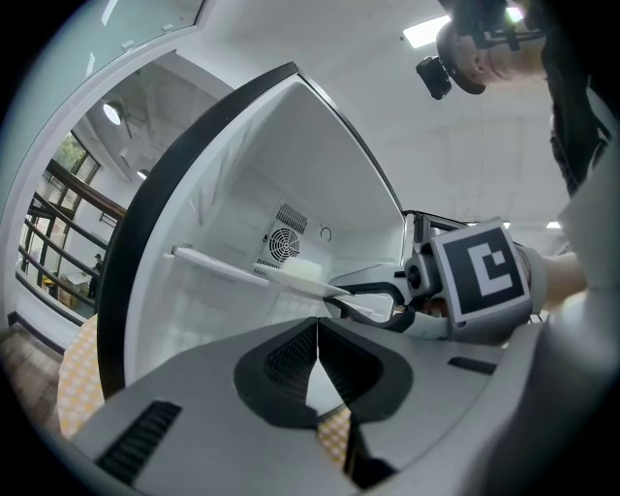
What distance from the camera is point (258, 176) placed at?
0.306m

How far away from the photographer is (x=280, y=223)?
345mm

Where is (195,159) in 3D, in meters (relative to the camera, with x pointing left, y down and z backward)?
(0.076, -0.058, -0.072)

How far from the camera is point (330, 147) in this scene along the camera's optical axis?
0.218 metres

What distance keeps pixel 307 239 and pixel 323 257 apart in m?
0.078

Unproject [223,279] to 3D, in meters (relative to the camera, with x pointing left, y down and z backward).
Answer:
(0.175, 0.063, -0.260)

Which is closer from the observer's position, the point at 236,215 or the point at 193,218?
the point at 193,218

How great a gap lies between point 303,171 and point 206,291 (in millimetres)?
307

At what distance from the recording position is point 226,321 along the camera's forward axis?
0.257 m

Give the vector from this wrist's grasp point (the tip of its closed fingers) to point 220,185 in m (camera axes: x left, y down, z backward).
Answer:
(0.130, -0.137, -0.059)

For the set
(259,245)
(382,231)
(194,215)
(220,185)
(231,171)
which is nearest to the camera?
(194,215)

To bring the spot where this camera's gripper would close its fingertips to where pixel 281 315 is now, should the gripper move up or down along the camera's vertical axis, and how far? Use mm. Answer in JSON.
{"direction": "down", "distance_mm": 117}

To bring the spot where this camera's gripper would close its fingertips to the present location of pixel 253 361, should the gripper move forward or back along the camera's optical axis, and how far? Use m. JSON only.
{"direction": "back", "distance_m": 0.059}

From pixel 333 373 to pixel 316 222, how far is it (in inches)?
14.68

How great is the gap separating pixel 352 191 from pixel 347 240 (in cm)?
17.4

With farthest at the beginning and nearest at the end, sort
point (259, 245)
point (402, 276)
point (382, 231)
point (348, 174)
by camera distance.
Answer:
point (382, 231) > point (259, 245) > point (348, 174) > point (402, 276)

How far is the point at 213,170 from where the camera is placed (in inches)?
3.76

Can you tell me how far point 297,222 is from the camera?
378 mm

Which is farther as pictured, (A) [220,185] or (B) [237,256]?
(B) [237,256]

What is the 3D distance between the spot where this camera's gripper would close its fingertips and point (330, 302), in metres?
0.068

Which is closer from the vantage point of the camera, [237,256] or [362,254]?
[237,256]

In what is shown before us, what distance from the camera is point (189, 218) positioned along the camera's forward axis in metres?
0.098

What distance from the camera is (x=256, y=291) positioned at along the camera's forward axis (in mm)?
306

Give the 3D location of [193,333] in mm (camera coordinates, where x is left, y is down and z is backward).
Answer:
(226, 165, -210)

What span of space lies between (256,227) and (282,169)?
0.139m

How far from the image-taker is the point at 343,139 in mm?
197

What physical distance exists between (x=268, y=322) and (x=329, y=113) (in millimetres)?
420
